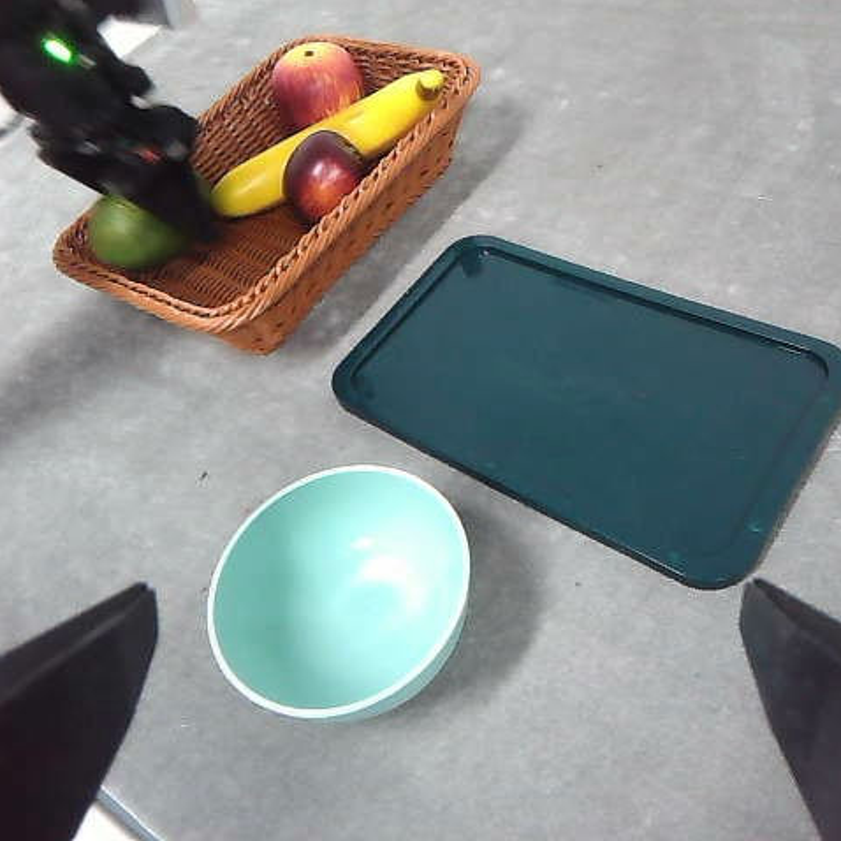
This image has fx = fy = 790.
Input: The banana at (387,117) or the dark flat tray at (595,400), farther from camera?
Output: banana
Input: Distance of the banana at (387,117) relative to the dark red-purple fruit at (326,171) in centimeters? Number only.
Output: 6.9
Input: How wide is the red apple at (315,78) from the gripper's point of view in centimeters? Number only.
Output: 6.4
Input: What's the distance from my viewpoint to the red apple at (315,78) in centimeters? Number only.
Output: 58.7
